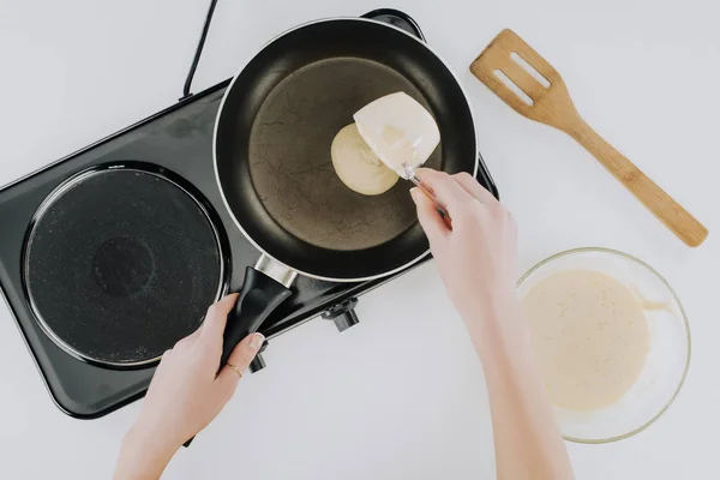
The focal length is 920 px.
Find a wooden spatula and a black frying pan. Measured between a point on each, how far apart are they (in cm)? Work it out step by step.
Wooden spatula: pixel (562, 115), depth ≈ 91.7 cm
Black frying pan: pixel (300, 160), depth ≈ 85.3 cm
Offset across the image ≈ 26.2 cm
Depth offset = 91.7 − 85.3 = 6.4 cm
Distance = √(offset across the image² + depth offset²) = √(26.2² + 6.4²) = 27.0 cm
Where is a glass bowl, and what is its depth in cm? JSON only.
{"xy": [659, 353], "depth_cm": 92.9}
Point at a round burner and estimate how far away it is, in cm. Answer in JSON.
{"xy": [124, 264], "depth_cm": 84.4}
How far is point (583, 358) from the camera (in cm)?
91.8
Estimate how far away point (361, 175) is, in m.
0.842
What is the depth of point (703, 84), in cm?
95.5
